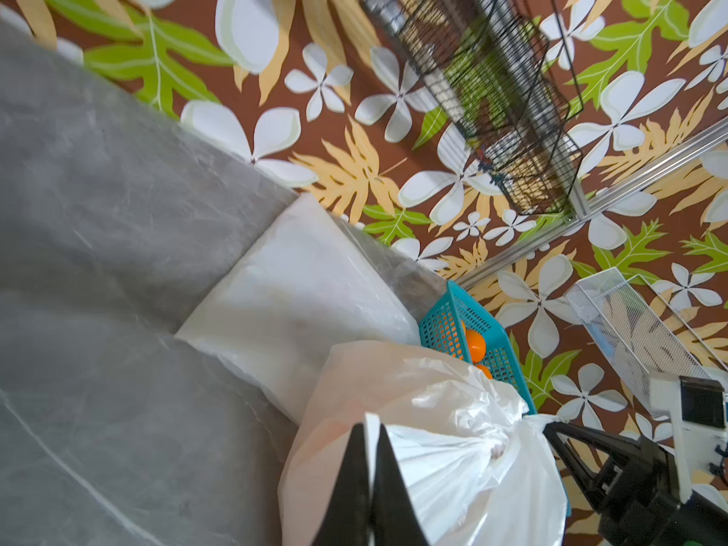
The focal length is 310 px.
Seen from the camera, the spot at pixel (x=626, y=148) lies at a depth of 0.672 metres.
Of the spot at pixel (x=627, y=203) and the spot at pixel (x=699, y=275), the more distant from the viewpoint is the spot at pixel (x=627, y=203).
Ranking the spot at pixel (x=623, y=234) and the spot at pixel (x=17, y=243) by depth, the farther comes out as the spot at pixel (x=623, y=234).
The distance separating the spot at pixel (x=699, y=275) and the spot at pixel (x=17, y=243) is roughly 1.052 metres.
Comparing how far the spot at pixel (x=133, y=273) and the spot at pixel (x=198, y=486) are from the camera, the nearer is the spot at pixel (x=198, y=486).
